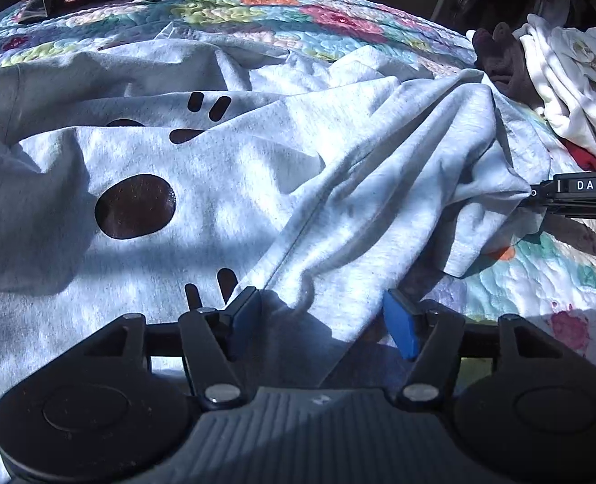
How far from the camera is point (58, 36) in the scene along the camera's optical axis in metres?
0.309

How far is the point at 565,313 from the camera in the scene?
0.204 metres

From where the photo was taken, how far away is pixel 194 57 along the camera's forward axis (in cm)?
25.4

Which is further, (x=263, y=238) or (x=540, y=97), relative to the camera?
(x=540, y=97)

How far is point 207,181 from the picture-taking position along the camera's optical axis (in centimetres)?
19.3

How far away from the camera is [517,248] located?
0.237m

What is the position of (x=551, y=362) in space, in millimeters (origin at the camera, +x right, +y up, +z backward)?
(59, -30, -59)

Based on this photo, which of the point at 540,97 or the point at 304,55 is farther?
the point at 540,97

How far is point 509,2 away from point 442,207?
1.244 metres

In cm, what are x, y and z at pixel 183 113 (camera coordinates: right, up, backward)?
(-8.3, 9.0, -21.9)

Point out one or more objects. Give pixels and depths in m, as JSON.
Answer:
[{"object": "flowered quilt", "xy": [269, 6], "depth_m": 0.461}, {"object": "light grey T-shirt", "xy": [179, 163], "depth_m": 0.189}, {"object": "dark brown garment", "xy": [504, 59], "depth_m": 0.462}]

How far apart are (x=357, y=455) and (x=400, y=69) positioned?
33.8 cm

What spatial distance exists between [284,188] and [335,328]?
3.57 inches

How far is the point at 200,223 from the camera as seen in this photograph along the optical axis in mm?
182

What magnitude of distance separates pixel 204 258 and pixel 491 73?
23.12 inches

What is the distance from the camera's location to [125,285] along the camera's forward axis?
0.153m

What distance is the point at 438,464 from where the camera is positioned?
4.3 centimetres

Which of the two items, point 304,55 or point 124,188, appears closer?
point 124,188
